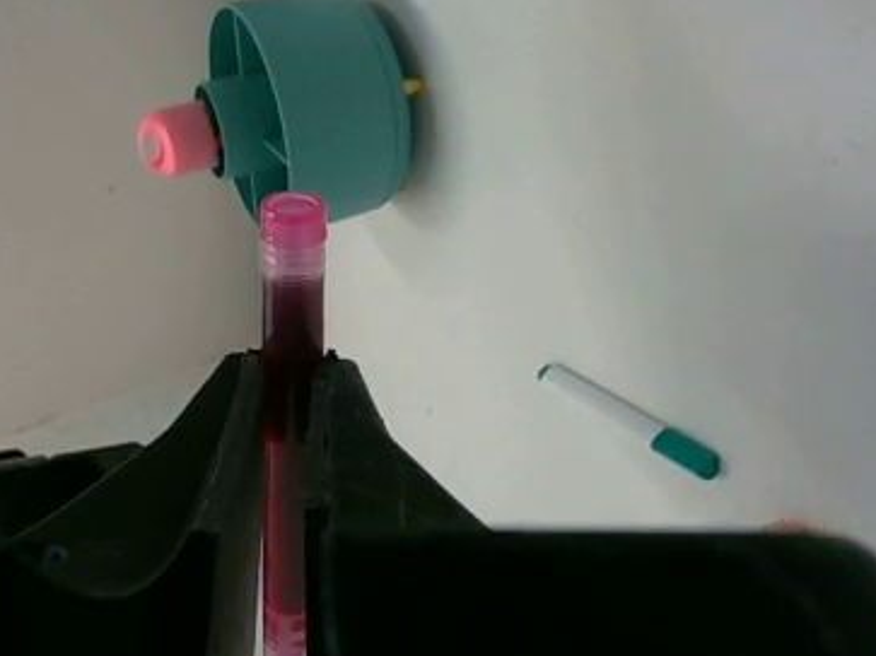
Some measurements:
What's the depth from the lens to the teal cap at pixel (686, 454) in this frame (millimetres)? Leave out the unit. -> 412
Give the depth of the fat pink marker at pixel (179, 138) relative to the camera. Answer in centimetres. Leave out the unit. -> 56
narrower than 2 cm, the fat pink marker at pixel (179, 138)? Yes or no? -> no
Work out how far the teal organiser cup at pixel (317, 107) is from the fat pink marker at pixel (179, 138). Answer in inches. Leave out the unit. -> 3
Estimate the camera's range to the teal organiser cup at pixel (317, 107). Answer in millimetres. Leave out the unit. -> 535
